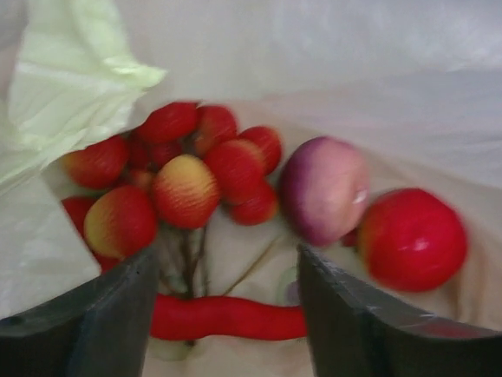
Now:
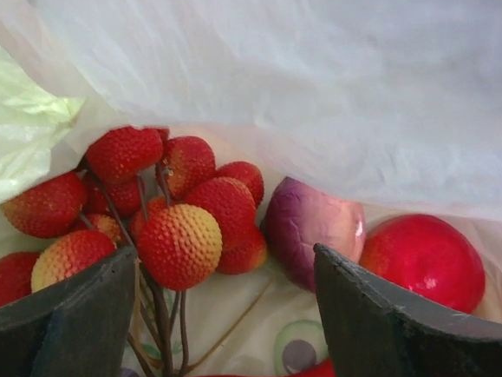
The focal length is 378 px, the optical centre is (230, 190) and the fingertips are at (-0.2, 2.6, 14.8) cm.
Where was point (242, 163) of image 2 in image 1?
[262, 128]
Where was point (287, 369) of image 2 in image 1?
[286, 301]
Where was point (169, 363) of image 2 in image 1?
[194, 294]
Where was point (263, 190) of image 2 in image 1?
[280, 153]
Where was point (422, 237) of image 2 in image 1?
[419, 208]
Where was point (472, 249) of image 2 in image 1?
[462, 223]
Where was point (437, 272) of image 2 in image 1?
[427, 237]
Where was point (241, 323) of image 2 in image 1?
[258, 264]
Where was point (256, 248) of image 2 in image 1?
[265, 204]
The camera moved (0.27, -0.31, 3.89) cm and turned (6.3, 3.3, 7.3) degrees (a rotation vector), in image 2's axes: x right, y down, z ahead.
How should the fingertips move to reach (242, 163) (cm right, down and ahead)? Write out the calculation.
Match in image 1: (262, 128)
Lens distortion: small
With the camera's turn undone = (262, 128) rotated by (-6.3, -3.3, -7.3) degrees = (235, 168)
Disparity in x = 235 − 242 = -7 px, too small to triangulate
Depth by eye ≈ 23.0 cm
Right of the camera = (x − centre x) × depth ÷ focal length = (242 − 230) × 23.0 ÷ 378 = 0.7 cm
Down from the camera = (y − centre y) × depth ÷ focal length = (163 − 190) × 23.0 ÷ 378 = -1.6 cm
From the fingertips = (right, down, depth) − fingertips = (0.7, -1.6, 23.0) − (-0.2, 2.6, 14.8) = (0.9, -4.2, 8.2) cm
Is that point where the fingertips would close? no
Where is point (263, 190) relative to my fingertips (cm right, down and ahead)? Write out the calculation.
Match in image 1: (280, 153)
Lens distortion: small
With the camera's turn undone = (280, 153) rotated by (-6.3, -3.3, -7.3) degrees = (255, 190)
Disparity in x = 255 − 263 = -8 px, too small to triangulate
Depth by eye ≈ 24.0 cm
Right of the camera = (x − centre x) × depth ÷ focal length = (263 − 230) × 24.0 ÷ 378 = 2.1 cm
Down from the camera = (y − centre y) × depth ÷ focal length = (190 − 190) × 24.0 ÷ 378 = 0.0 cm
From the fingertips = (right, down, depth) − fingertips = (2.1, 0.0, 24.0) − (-0.2, 2.6, 14.8) = (2.3, -2.6, 9.2) cm
Is that point where the fingertips would close? no
